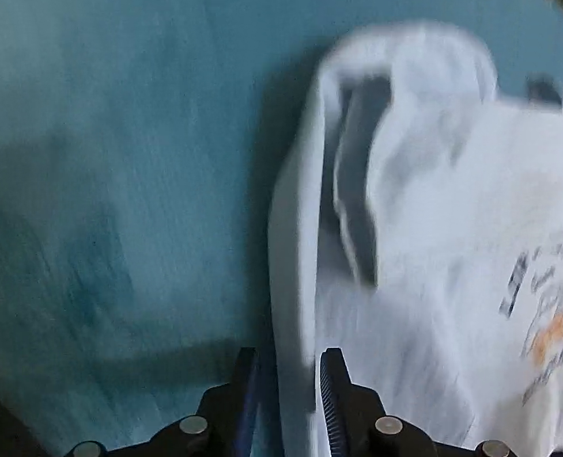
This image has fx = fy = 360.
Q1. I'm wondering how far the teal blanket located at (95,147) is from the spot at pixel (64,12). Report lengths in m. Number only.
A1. 0.068

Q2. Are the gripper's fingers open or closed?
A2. Open, with a gap between them

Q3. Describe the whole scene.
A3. A piece of white cloth with folded edges lies on a teal surface, with some dark and orange print on its right side. Two dark gripper fingers reach in from the bottom, on either side of a folded edge of the cloth.

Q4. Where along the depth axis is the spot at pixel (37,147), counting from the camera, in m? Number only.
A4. 0.105

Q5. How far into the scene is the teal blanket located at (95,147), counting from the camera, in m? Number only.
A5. 0.113

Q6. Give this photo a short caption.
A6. Gripper reaching for pale fabric

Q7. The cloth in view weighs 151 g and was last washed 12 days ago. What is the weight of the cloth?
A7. 151 g

